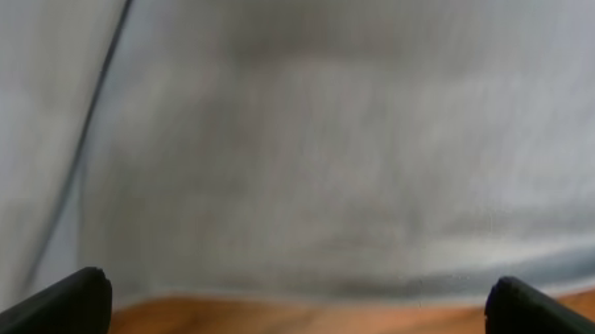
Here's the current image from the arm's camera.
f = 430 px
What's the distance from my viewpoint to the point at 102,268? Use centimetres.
17.6 cm
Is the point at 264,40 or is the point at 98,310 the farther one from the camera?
the point at 264,40
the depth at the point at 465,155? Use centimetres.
15.7 cm
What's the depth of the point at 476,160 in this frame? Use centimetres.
15.8 cm
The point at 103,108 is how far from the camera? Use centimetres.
15.4 cm
